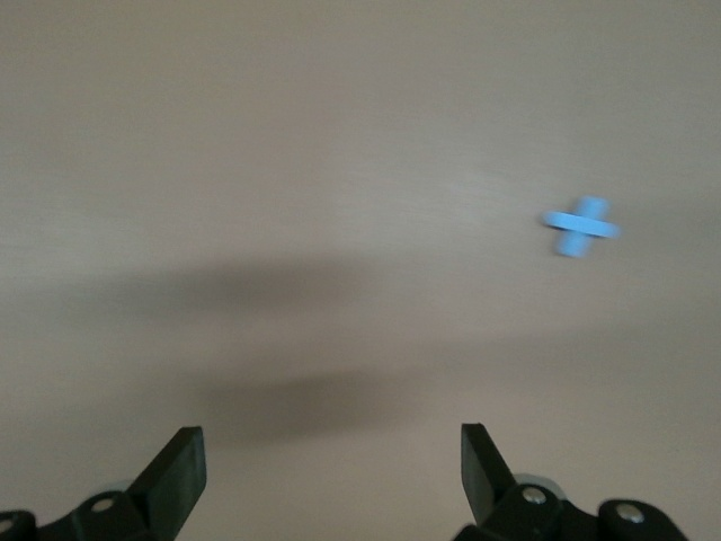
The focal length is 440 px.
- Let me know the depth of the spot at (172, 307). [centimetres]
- 26.0 centimetres
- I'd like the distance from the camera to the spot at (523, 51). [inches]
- 9.9 inches
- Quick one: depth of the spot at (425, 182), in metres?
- 0.257 metres
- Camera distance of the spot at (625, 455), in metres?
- 0.272 metres
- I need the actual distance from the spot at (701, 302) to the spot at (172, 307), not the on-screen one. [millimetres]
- 322 millimetres
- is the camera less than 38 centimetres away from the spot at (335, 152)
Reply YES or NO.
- YES
